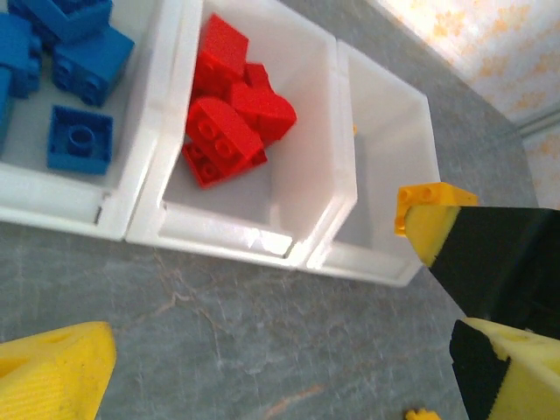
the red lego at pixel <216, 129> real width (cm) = 4.9
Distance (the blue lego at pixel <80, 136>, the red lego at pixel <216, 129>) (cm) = 8.0
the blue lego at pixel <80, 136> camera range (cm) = 20.2
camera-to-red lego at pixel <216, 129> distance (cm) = 22.0
